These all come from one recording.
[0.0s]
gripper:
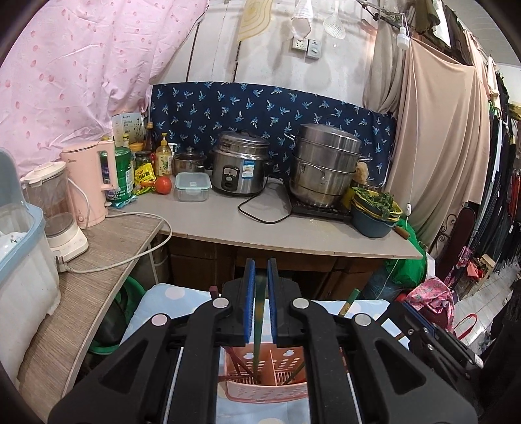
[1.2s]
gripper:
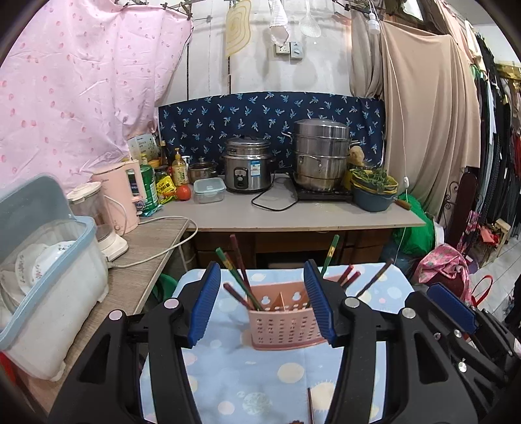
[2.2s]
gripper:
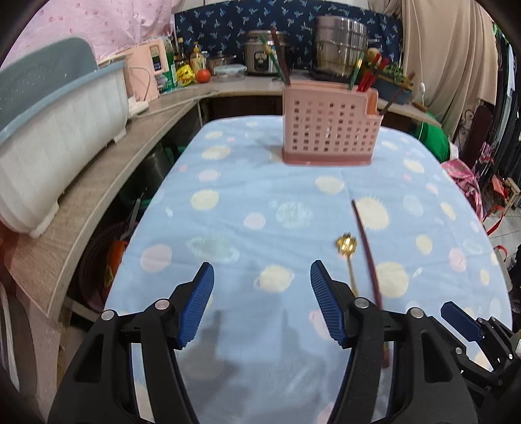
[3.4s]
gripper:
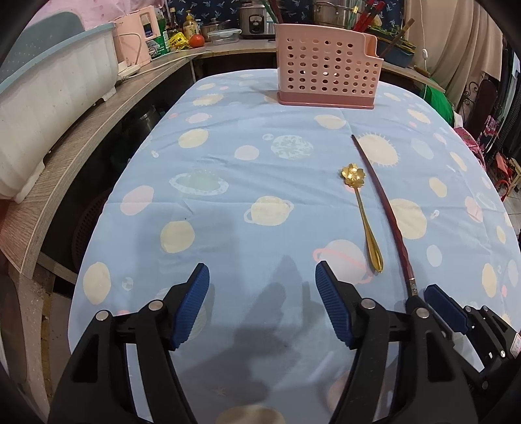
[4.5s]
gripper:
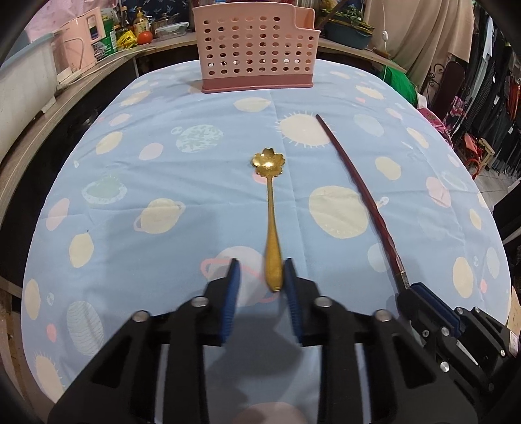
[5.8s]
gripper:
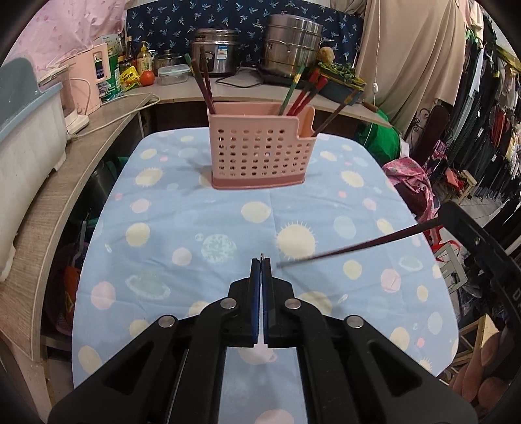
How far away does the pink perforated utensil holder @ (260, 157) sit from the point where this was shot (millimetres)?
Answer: 327mm.
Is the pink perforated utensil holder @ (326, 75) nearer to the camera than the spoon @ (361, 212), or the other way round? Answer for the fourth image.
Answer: The spoon.
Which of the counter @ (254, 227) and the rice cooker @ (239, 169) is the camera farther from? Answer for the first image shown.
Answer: The rice cooker.
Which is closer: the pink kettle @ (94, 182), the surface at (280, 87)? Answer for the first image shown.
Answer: The pink kettle @ (94, 182).
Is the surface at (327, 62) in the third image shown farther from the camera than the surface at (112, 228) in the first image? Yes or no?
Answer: Yes.
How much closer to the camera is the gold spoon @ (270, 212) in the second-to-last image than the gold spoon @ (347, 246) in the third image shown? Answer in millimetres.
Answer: 78mm.
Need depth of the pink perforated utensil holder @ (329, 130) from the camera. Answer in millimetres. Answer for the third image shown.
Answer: 309mm.
